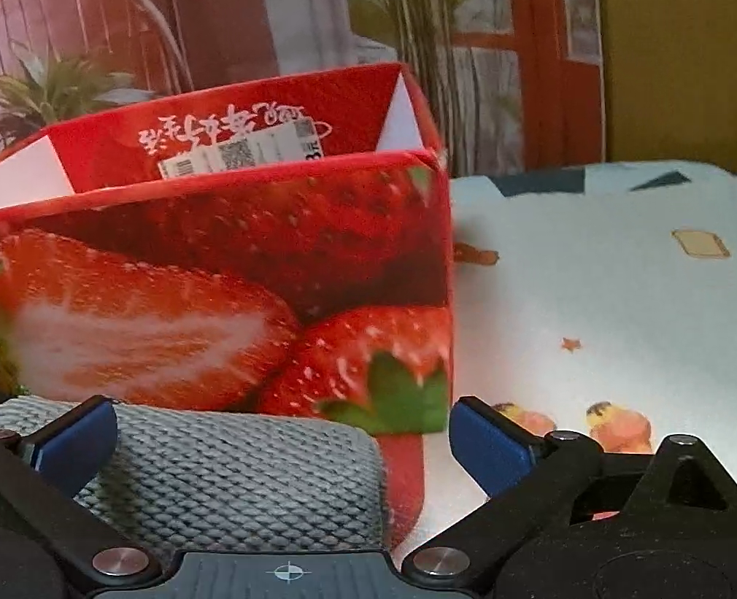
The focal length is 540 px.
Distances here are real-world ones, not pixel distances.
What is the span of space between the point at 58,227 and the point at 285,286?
9.3 cm

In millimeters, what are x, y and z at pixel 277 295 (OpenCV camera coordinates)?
(-34, -2, 201)

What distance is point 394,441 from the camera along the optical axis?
0.783 feet

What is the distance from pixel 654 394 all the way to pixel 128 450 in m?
0.232

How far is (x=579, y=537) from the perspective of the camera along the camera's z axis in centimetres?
6.3

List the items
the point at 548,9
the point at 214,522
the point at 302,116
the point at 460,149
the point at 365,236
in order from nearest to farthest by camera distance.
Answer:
the point at 214,522 < the point at 365,236 < the point at 302,116 < the point at 548,9 < the point at 460,149

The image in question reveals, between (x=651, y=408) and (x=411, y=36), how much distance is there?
1.595ft

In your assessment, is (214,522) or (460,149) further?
(460,149)

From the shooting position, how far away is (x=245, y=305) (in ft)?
0.668

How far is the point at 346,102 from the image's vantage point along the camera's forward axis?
37.3cm

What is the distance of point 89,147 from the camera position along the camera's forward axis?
1.288ft

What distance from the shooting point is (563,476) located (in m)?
0.080

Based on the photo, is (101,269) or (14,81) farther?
(14,81)

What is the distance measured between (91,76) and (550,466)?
70.5 cm

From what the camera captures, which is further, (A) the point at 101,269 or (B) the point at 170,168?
(B) the point at 170,168

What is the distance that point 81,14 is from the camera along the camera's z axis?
544 millimetres

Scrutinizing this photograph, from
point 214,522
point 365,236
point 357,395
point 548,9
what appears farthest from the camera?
point 548,9

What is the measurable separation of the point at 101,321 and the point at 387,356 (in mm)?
120

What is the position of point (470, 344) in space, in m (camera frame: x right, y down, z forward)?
(0.056, 0.025, 0.293)

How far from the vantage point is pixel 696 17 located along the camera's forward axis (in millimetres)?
494

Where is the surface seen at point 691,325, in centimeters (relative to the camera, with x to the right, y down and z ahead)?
(19.0, 1.6, 27.8)

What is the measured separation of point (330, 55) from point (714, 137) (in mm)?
484

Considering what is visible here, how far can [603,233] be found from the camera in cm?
38.1
